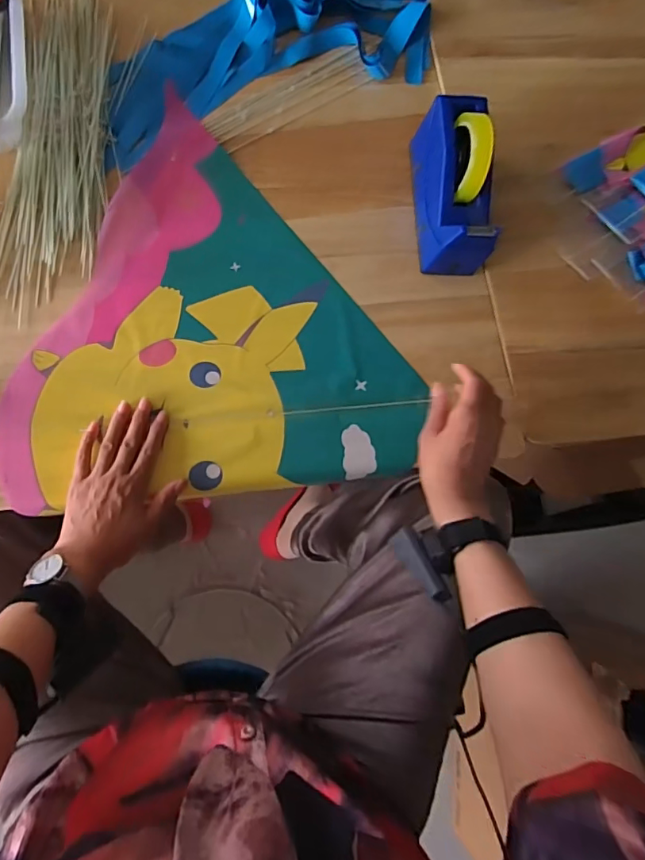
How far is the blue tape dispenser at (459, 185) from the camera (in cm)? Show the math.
Edge pixels: (449, 95), (457, 275)
True span ~ 22.5 cm
Apparent span = sqrt((457 - 449)**2 + (275 - 95)**2) = 180 px
Focal length ~ 510 px
Depth = focal length * true span / apparent span = 510 * 22.5 / 180 = 63.8 cm
